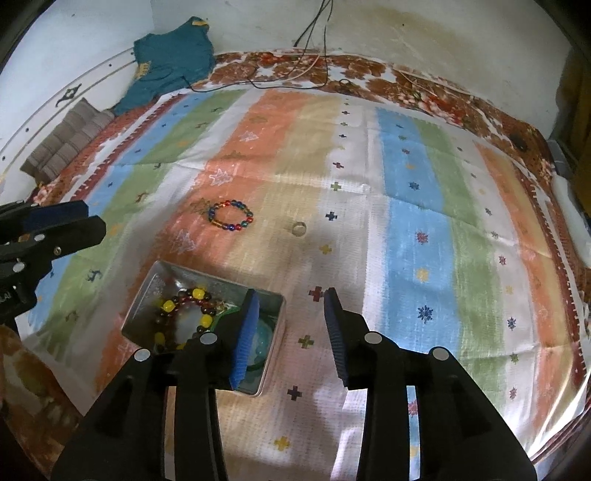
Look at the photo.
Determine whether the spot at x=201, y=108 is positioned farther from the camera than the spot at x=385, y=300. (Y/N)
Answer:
Y.
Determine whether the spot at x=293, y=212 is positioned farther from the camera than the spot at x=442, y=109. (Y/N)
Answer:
N.
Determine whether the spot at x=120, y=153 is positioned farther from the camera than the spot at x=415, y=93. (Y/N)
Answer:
N.
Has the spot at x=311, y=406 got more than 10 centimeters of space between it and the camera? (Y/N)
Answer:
Y.
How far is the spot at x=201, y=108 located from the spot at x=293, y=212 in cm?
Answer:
approx 46.6 centimeters
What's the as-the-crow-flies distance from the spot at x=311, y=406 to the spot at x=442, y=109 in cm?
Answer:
I get 89.2 centimeters.
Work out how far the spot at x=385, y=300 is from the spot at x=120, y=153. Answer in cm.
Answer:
65.5 centimeters
